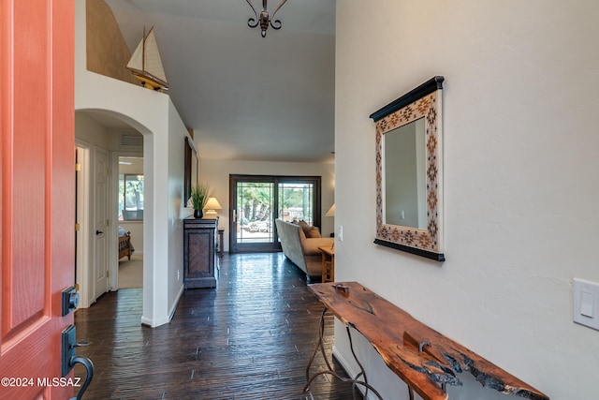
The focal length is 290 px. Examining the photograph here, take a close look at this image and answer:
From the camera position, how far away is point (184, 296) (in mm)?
4188

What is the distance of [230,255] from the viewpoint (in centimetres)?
754

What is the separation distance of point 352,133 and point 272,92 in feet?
10.2

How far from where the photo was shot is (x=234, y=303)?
3.93 m

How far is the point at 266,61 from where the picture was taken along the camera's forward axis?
14.1 feet

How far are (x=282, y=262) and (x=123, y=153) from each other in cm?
378

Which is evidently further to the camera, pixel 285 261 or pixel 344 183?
pixel 285 261

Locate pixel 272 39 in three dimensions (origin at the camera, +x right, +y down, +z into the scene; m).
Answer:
(-0.35, -2.13, 3.91)

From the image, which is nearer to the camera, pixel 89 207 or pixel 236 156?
pixel 89 207

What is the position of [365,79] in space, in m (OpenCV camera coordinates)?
(0.46, -0.84, 2.05)

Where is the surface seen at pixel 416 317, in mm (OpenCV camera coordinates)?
(591, 588, 1478)

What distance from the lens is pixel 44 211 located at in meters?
0.70

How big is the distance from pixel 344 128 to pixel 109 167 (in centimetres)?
374

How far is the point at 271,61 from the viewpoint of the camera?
4.29 metres

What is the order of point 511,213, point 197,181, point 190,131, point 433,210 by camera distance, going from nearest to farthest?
point 511,213, point 433,210, point 190,131, point 197,181

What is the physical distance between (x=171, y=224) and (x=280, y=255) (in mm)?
4273

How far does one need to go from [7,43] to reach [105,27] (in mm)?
3668

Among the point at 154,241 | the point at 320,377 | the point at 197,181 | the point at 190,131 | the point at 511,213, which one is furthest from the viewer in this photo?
the point at 197,181

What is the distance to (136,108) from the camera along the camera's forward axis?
3.01 m

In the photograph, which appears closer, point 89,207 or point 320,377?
point 320,377

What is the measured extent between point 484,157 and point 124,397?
260 centimetres

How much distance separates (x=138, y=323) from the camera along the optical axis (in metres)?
3.23

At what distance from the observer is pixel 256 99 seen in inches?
202
